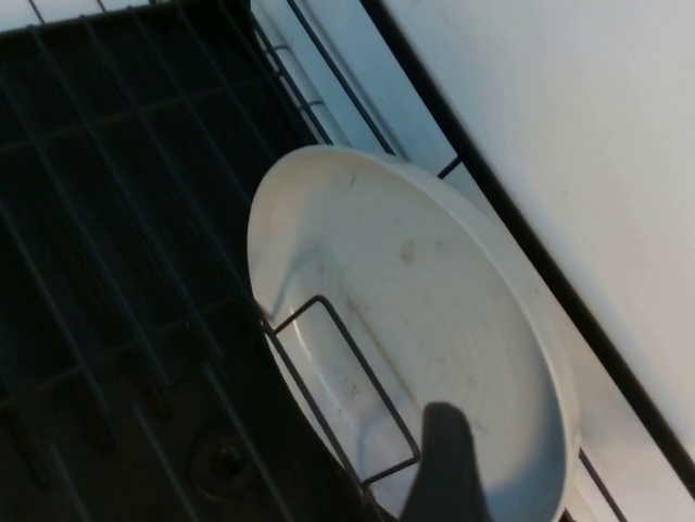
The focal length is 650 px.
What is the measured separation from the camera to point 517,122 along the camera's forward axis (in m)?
0.35

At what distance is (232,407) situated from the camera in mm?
369

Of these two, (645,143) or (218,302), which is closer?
(645,143)

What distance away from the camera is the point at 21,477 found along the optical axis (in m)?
0.32

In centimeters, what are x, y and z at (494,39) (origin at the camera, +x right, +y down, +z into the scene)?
(8.1, -12.0, 34.5)

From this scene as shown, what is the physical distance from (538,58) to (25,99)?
11.59 inches

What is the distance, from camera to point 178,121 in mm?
432

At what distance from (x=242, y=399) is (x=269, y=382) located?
20 mm

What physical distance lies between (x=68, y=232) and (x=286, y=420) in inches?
6.43

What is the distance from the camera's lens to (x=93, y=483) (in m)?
0.33

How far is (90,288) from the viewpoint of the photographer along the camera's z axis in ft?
1.20

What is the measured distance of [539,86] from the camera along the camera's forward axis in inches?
13.02

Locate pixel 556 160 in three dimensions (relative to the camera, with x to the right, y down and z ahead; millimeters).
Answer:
(111, -55, 335)

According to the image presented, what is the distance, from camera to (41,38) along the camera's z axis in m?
0.42

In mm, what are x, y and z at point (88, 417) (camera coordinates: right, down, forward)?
(-129, 77, 341)

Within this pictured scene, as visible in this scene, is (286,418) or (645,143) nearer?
(645,143)

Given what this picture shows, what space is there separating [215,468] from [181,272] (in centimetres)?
11.4

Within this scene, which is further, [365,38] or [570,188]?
[365,38]

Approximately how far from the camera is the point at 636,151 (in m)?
0.30

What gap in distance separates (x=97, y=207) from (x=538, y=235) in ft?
0.83

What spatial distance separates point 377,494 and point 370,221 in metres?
0.16
